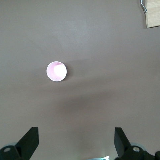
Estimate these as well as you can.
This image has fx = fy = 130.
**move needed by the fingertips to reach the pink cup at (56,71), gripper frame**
115 millimeters left, 70 millimeters up and 407 millimeters forward, relative to the hand.

